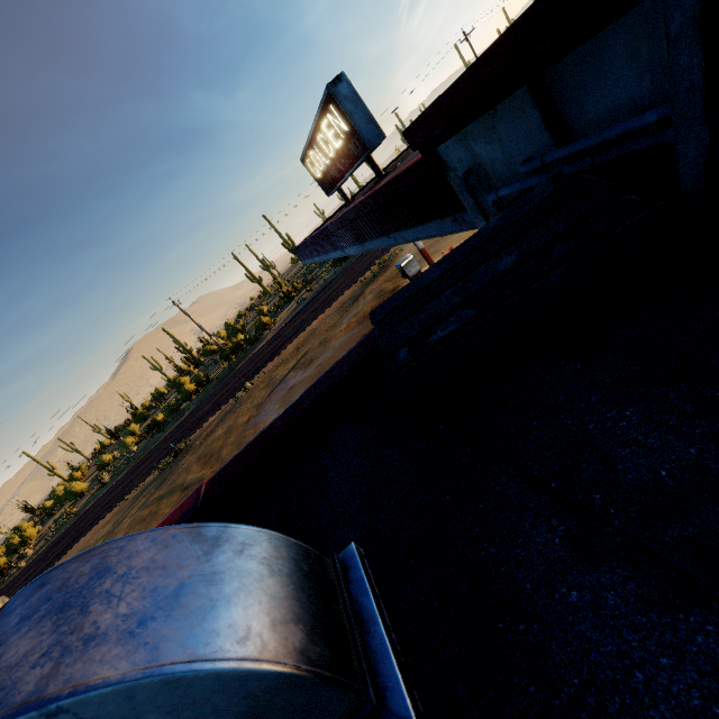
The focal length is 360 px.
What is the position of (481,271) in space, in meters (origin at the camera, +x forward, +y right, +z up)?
(1.68, 0.57, 0.41)

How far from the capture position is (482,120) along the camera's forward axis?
2365 mm

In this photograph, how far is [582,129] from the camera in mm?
1892

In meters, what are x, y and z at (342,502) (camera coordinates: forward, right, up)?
(1.49, -0.07, -0.59)

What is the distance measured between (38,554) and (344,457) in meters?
44.9

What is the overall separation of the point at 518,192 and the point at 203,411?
1149 inches

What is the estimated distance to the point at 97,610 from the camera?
729mm

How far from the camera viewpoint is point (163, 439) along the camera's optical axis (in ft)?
103

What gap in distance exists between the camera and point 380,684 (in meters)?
0.80

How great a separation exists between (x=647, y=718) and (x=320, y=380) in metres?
1.91

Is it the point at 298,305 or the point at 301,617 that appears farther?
the point at 298,305

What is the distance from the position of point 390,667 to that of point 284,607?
0.28 meters

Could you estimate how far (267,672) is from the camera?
67cm

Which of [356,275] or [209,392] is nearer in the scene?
[356,275]

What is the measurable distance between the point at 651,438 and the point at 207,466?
1954 cm

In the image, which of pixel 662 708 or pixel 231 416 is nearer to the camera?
pixel 662 708

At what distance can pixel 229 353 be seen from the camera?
121 ft

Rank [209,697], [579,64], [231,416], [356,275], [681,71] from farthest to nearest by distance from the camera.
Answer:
[356,275]
[231,416]
[579,64]
[681,71]
[209,697]

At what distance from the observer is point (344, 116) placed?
317 inches

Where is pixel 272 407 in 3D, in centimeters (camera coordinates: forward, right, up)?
(1766, -428, -234)

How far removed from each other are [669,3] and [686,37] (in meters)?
0.12

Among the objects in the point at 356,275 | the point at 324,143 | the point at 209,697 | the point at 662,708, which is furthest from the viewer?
the point at 356,275

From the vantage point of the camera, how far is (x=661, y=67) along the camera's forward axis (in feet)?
4.78
